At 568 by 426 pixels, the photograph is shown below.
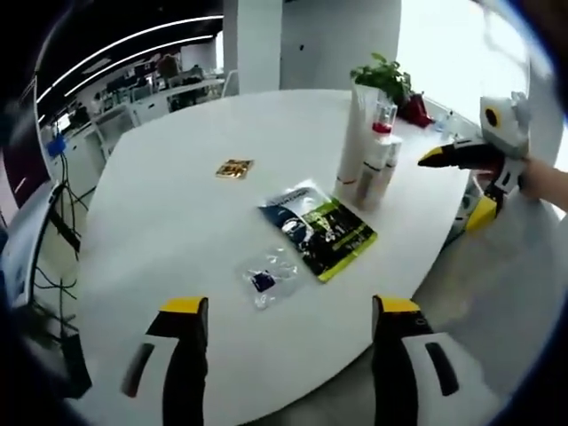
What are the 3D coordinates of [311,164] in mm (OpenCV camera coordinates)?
(49, -103, 390)

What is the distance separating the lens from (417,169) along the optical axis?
1.383 ft

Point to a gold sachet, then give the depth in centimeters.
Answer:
(234, 168), 37.2 centimeters

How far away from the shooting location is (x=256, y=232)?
0.261 m

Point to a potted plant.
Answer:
(382, 75)

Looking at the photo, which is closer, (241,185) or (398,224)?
(398,224)

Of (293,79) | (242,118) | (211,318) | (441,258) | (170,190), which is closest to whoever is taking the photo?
(211,318)

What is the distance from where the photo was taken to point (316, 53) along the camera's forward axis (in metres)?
2.271

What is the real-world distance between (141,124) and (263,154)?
213.2cm

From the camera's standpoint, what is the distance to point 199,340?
6.6 centimetres

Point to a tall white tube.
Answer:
(359,124)

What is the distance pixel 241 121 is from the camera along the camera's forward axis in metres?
0.588

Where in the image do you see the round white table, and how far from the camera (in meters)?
(177, 222), 0.267 meters

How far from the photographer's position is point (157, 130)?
1.962 feet

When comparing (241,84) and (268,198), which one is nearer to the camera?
(268,198)

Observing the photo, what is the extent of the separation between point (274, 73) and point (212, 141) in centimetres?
287.1

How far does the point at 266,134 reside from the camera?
0.496 metres

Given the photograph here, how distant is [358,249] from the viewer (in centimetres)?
24.2

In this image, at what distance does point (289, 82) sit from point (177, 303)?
3.894 m

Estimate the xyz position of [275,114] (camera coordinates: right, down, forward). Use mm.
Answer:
(-47, -368, 638)

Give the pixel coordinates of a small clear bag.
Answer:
(266, 281)

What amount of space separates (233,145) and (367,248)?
0.395 metres
